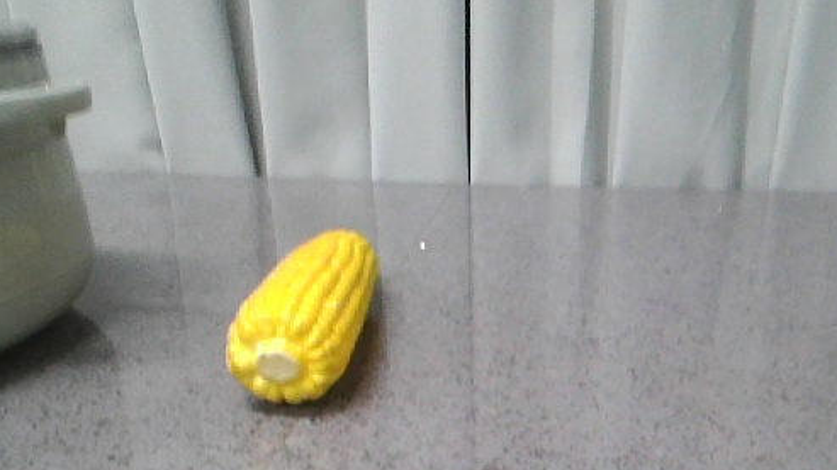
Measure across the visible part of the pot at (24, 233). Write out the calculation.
True size ~ 14.5 cm
Edges: (26, 26), (26, 335)
Size in the image = 335 - 26 = 309 px
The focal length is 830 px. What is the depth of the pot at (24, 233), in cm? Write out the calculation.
Depth = focal length * true size / size in the image = 830 * 14.5 / 309 = 38.9 cm
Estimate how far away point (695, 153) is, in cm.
73.9
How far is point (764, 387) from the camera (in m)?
0.382
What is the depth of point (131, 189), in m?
0.720
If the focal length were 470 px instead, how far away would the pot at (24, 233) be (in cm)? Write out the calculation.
Depth = focal length * true size / size in the image = 470 * 14.5 / 309 = 22.1 cm
